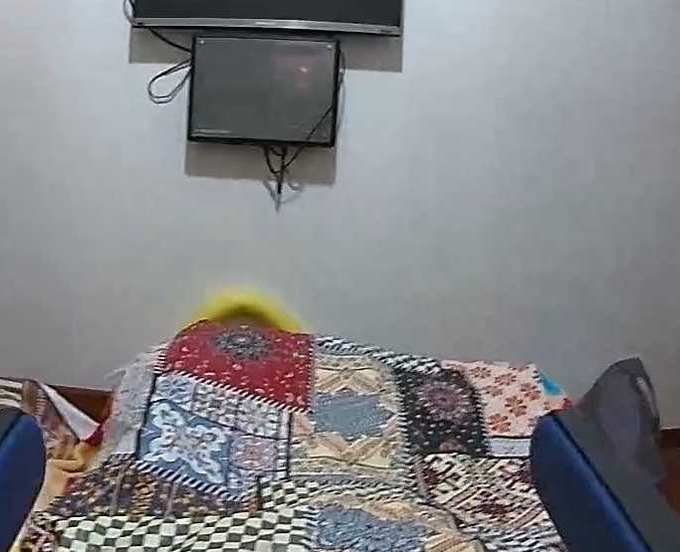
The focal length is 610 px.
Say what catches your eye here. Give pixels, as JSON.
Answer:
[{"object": "patchwork bedspread", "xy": [287, 500]}]

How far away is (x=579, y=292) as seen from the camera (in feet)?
5.91

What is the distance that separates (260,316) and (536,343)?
0.85 meters

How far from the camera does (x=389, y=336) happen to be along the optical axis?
179.2 cm

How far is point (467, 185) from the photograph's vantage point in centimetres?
170.9

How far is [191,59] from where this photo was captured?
1.52m

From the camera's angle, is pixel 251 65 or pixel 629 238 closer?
pixel 251 65

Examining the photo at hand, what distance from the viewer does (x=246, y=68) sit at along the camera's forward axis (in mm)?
1525

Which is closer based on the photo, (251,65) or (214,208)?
(251,65)

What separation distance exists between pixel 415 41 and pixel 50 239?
1198 mm

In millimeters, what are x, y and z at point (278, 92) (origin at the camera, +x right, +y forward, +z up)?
(-158, 1545, 479)

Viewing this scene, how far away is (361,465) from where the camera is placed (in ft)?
2.77

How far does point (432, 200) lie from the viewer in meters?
1.71

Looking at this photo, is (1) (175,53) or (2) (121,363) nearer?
(1) (175,53)

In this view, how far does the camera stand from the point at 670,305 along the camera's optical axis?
1.84 m

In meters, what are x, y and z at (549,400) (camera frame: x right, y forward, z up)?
(0.371, 1.024, -0.221)

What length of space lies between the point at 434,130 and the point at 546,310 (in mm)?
645

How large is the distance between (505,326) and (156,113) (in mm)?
1193
